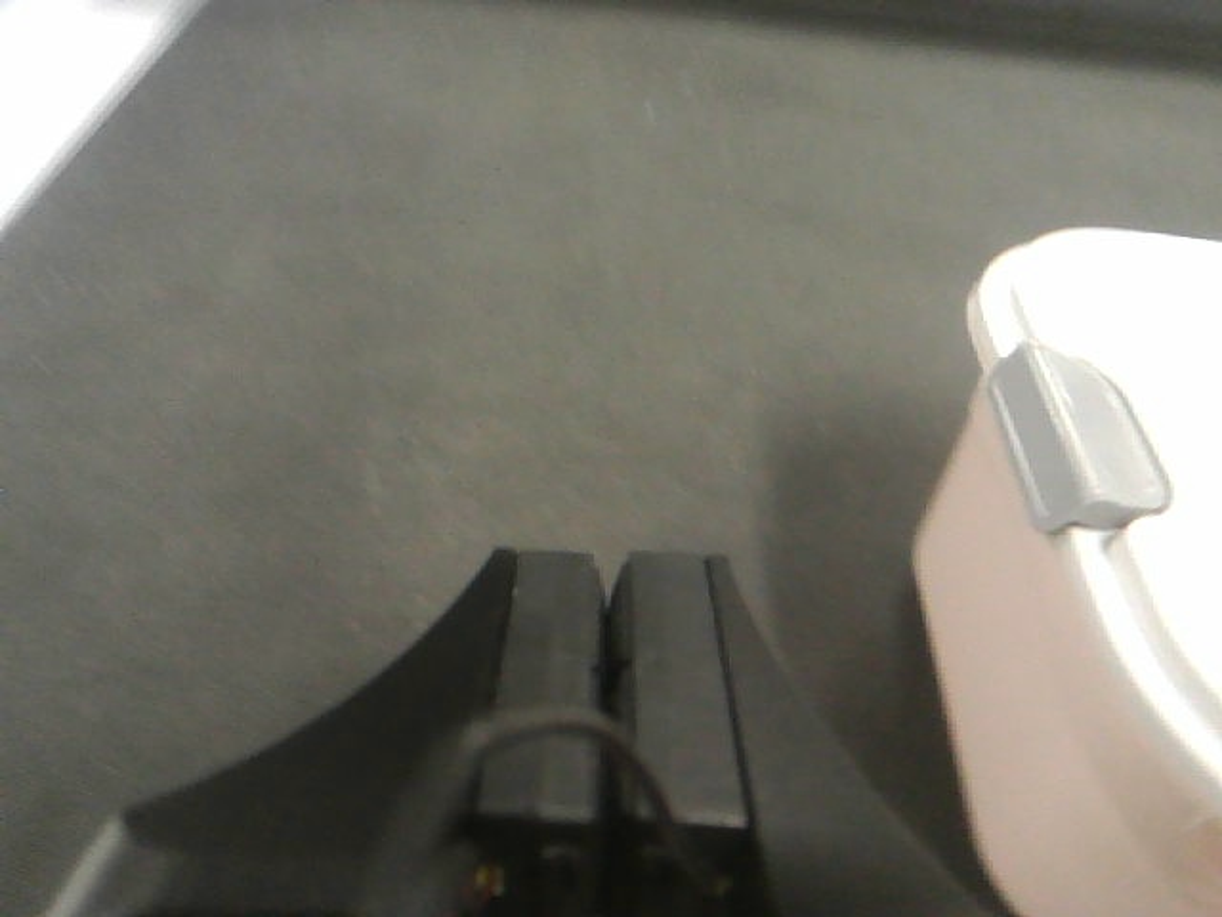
The true width of the grey latch located at x=1074, y=442 is 3.6 cm.
Measured from the camera, the bin located at x=1070, y=726 is 26.6 cm away.
The grey latch located at x=1074, y=442 appears at a camera distance of 25.9 cm.
